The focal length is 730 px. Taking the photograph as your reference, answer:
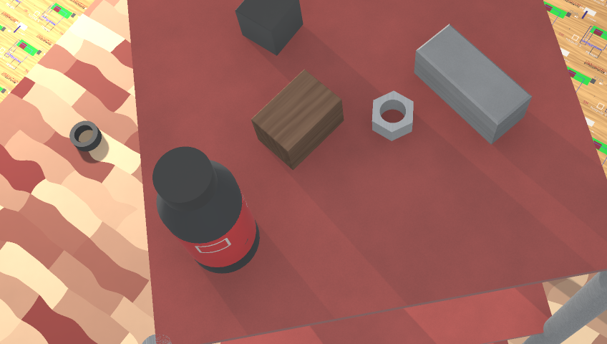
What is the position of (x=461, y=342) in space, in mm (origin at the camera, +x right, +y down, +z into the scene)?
(135, 146, 630)

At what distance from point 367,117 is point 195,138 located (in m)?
0.115

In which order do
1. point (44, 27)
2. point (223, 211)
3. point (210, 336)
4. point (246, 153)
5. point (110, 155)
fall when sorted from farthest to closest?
point (44, 27)
point (110, 155)
point (246, 153)
point (210, 336)
point (223, 211)

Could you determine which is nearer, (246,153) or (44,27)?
(246,153)

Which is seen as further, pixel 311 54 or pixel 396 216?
pixel 311 54

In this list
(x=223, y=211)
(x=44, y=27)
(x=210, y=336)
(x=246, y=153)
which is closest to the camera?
(x=223, y=211)

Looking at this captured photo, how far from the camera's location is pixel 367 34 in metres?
0.507

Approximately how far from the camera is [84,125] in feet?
4.031

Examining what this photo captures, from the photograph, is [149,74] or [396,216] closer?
[396,216]

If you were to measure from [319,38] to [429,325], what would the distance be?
0.278 meters

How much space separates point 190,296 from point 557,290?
76.4 cm

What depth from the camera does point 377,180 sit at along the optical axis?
0.465m

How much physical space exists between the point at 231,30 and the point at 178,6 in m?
0.046

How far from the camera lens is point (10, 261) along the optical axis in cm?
116.6

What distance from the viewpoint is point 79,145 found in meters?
1.212

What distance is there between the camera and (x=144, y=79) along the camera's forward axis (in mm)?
510

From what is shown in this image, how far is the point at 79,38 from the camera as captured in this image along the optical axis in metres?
1.318

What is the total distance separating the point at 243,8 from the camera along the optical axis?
488mm

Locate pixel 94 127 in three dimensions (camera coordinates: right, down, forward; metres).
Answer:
(-0.347, -0.075, 1.223)

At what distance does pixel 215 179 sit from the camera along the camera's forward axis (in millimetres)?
369

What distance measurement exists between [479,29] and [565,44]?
5.330 feet

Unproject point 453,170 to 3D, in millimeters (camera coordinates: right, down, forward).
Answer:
(95, -1, 463)

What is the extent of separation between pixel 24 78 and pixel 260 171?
95.7cm
